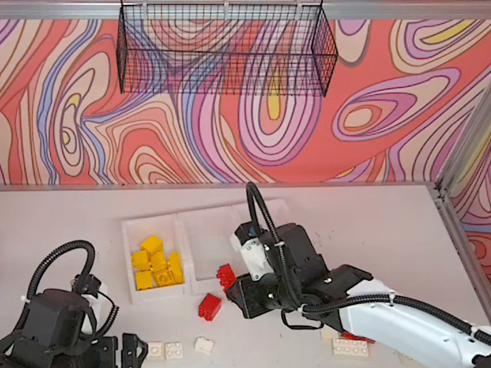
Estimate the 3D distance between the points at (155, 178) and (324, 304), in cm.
72.0
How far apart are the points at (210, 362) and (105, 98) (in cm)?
61.1
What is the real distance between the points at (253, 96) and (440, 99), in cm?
41.8
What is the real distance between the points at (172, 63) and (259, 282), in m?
0.526
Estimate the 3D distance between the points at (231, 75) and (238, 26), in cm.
11.3
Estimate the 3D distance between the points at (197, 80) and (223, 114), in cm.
10.7
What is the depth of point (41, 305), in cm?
56.6
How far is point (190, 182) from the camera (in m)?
1.294
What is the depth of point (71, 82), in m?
1.076
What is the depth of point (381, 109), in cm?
113.9
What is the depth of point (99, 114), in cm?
113.1
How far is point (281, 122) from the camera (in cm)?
116.1
